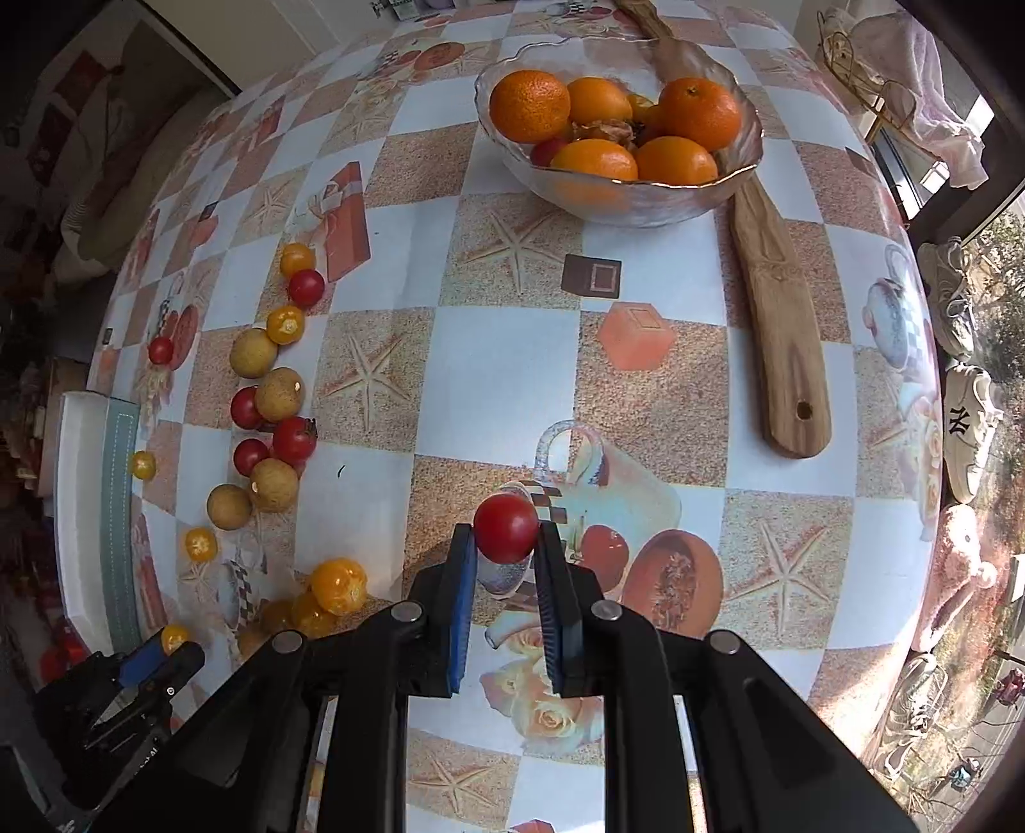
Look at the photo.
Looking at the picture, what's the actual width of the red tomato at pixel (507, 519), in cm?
The real-world width of the red tomato at pixel (507, 519) is close to 1.9 centimetres.

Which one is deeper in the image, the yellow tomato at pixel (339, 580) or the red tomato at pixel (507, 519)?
Out of the red tomato at pixel (507, 519) and the yellow tomato at pixel (339, 580), the one further from the camera is the yellow tomato.

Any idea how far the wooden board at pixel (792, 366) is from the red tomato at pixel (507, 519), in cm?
The direct distance between the wooden board at pixel (792, 366) and the red tomato at pixel (507, 519) works out to 12.3 centimetres.

